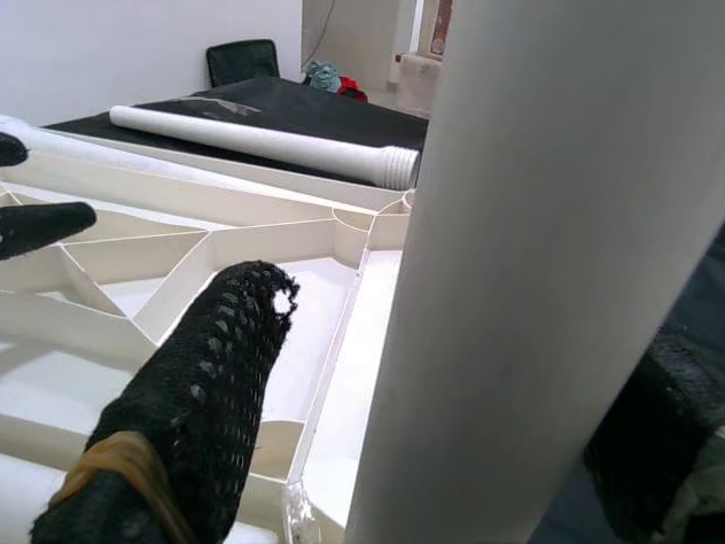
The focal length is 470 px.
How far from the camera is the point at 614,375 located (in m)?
0.058

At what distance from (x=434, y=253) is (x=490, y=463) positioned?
30 mm

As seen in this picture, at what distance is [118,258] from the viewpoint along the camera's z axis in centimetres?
32.4

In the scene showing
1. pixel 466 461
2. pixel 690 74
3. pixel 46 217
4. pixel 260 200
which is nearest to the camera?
pixel 690 74

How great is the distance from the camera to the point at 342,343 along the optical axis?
0.929 ft

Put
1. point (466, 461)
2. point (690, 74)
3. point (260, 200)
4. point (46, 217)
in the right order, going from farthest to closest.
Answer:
point (260, 200) → point (46, 217) → point (466, 461) → point (690, 74)

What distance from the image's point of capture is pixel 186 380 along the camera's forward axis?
0.061 meters

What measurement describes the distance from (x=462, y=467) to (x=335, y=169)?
1.563ft

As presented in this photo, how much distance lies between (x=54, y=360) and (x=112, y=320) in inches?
1.58

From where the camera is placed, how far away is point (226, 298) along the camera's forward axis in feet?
0.262

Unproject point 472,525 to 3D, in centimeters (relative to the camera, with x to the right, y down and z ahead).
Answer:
(1.7, 3.9, 7.2)

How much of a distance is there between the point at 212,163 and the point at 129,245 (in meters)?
0.156

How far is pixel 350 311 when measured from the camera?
0.310 meters

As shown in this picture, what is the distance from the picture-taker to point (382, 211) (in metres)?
0.414

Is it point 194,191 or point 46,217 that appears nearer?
point 46,217

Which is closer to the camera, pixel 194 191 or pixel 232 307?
pixel 232 307

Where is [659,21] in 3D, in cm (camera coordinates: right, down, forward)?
(2.7, -2.3, 4.2)

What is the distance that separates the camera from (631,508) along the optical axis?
0.065 m

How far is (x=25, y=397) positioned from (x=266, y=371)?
8.90 inches

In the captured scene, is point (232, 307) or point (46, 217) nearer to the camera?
point (232, 307)

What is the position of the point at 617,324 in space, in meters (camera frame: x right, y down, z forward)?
(0.029, 0.006, 0.054)

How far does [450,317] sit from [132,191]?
42.7cm

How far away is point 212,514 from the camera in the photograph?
0.210ft
